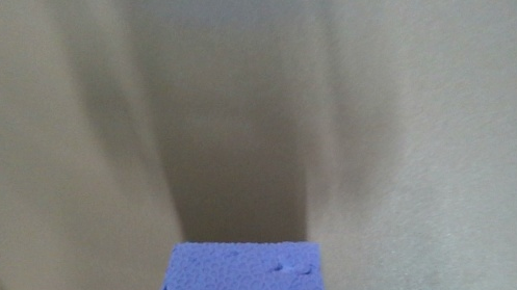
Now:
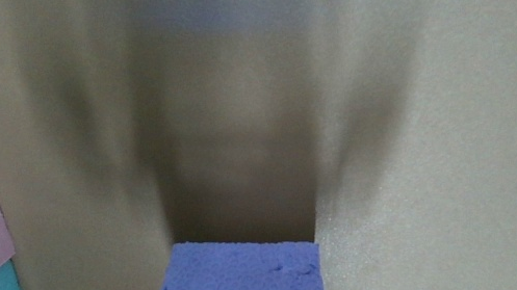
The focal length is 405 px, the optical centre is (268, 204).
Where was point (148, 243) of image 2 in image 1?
out of view
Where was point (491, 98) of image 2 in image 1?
[349, 252]
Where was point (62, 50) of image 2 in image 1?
[75, 268]
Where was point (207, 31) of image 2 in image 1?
[153, 245]
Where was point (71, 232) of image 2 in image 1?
out of view
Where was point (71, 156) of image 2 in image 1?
out of view
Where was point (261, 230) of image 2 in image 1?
out of view
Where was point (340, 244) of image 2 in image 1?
out of view
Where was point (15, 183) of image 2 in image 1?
out of view
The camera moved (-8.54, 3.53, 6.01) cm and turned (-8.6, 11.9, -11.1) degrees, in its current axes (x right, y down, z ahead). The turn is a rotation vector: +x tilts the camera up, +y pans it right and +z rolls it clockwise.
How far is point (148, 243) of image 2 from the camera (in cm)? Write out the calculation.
In image 1: out of view, so can't triangulate
Estimated depth ~ 18.8 cm
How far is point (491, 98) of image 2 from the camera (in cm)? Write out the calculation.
In image 1: (349, 252)
Lens distortion: small
Without the rotation = (349, 252) rotated by (8.6, -11.9, 11.1) degrees = (259, 197)
Parallax in x = 259 - 491 = -232 px
Pixels from centre = 259 - 268 = -9 px
Depth = (focal length * move right - pixels from centre * move ahead) / parallax = (405 * (-8.54) - (-9) * 6.01) / (-232) = (-3458.7 - (-54.09)) / (-232) = -3404.61 / (-232) = 14.7 cm
